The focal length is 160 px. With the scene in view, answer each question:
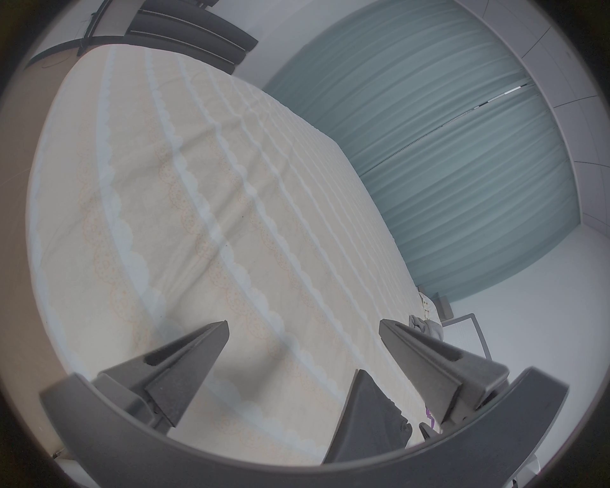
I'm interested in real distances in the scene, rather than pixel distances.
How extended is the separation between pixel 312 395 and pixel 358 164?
1.66 m

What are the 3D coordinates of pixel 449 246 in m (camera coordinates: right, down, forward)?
(1.391, 0.020, 1.266)

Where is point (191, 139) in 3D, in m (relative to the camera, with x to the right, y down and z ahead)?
(-0.137, -0.127, 0.154)

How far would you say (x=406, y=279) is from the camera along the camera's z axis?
91.6cm

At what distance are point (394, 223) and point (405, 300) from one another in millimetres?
1003

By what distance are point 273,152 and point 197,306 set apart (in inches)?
11.44

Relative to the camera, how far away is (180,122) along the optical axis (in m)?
0.15

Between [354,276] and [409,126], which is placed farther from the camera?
[409,126]

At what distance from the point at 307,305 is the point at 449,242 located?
174.1 centimetres

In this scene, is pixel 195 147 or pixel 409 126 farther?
pixel 409 126

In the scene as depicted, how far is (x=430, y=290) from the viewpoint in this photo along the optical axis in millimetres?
1507

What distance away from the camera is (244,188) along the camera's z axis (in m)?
0.20

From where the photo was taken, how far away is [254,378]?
109 millimetres

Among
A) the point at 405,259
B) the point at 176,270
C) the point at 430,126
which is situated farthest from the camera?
the point at 405,259

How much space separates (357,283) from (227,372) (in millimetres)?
283

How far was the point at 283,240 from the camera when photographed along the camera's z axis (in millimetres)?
211

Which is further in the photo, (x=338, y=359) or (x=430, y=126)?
(x=430, y=126)

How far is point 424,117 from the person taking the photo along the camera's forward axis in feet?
3.27

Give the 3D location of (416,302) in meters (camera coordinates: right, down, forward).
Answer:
(0.716, 0.373, 0.901)

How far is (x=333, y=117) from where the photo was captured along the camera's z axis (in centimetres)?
136.0

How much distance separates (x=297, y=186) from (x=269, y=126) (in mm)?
189

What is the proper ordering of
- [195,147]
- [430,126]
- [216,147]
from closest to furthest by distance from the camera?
[195,147] → [216,147] → [430,126]

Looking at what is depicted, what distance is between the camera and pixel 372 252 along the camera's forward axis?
1.667 ft
